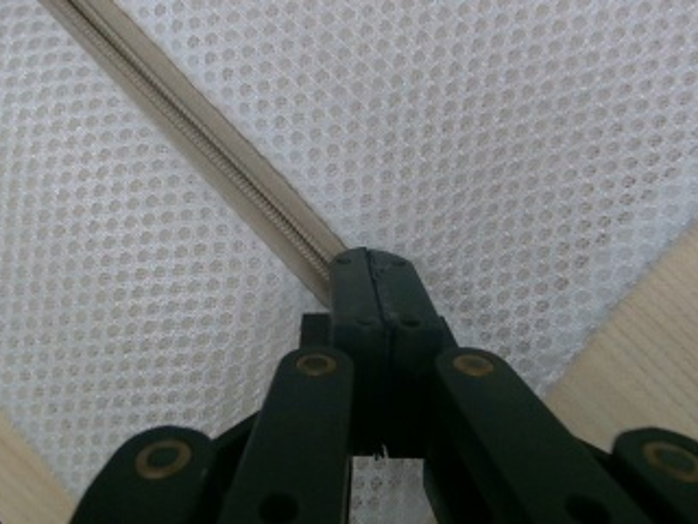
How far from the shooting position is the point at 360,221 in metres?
0.109

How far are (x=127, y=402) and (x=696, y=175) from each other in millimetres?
145

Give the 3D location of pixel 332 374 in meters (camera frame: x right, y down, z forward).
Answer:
(-0.002, 0.015, 0.065)

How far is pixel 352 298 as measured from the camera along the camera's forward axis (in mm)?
80

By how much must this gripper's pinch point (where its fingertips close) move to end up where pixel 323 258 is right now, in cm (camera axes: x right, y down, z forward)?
(-0.9, -0.7, -1.1)

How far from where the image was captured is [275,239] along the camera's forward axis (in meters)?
0.114

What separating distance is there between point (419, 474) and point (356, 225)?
0.179ft

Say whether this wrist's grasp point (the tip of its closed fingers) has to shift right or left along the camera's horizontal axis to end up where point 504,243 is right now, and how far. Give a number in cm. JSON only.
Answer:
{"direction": "right", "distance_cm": 3.3}

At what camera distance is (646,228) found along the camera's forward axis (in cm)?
11.2

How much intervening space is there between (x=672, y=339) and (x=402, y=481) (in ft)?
0.232

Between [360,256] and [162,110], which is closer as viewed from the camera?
[360,256]

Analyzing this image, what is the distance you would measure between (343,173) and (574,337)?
6.6cm

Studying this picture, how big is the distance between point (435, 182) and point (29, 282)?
105 millimetres

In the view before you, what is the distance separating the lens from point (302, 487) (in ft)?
0.155

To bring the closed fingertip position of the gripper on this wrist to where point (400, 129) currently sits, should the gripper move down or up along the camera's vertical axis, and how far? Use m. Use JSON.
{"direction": "up", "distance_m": 0.038}

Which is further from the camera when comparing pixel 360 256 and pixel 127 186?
pixel 127 186

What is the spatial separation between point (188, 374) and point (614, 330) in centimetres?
10.0

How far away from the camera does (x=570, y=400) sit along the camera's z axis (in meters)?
0.113

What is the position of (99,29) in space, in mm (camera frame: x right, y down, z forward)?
(-63, -59, 116)

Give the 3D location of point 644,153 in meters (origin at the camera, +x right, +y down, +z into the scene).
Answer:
(0.068, -0.025, 0.112)

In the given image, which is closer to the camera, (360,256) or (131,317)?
(360,256)

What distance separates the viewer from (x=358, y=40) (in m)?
0.113

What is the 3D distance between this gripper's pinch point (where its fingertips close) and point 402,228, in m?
0.017

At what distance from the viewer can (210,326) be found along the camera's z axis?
0.116 metres

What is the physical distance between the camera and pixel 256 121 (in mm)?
114
